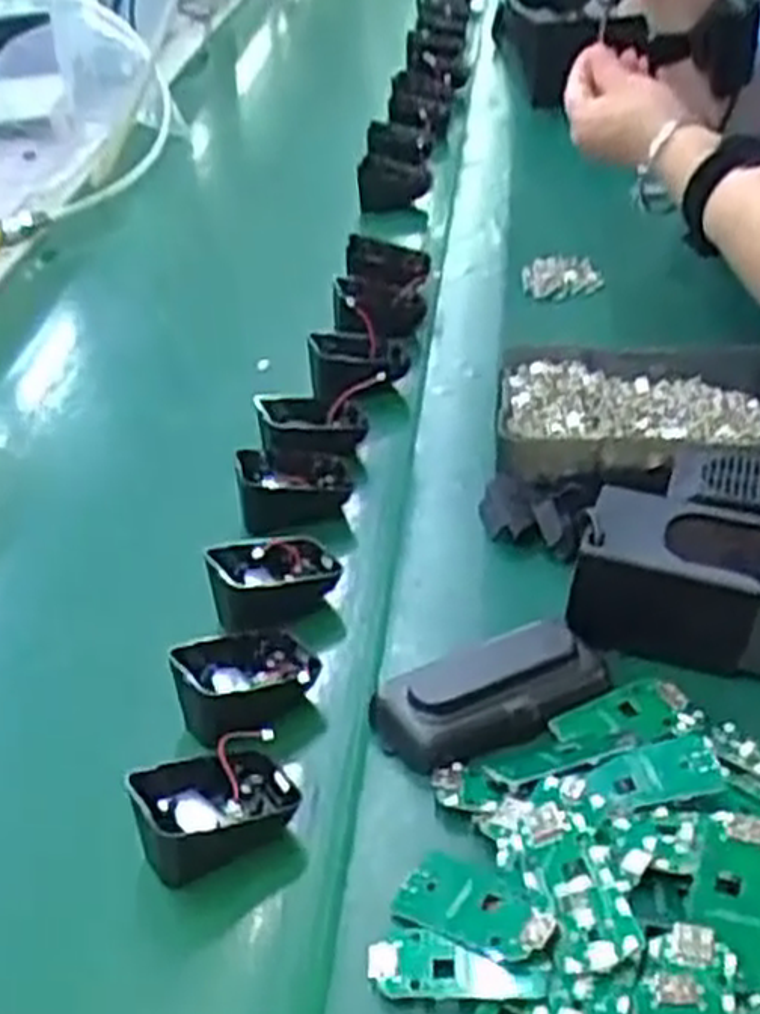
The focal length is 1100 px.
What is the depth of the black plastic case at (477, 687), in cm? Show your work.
Endpoints: (377, 734), (602, 656)
True size ≈ 10.9 cm
Size in the image = sqrt((602 - 377)^2 + (734 - 656)^2) = 238 px
Distance = focal length * true size / size in the image = 1100 * 10.9 / 238 = 50.4 cm
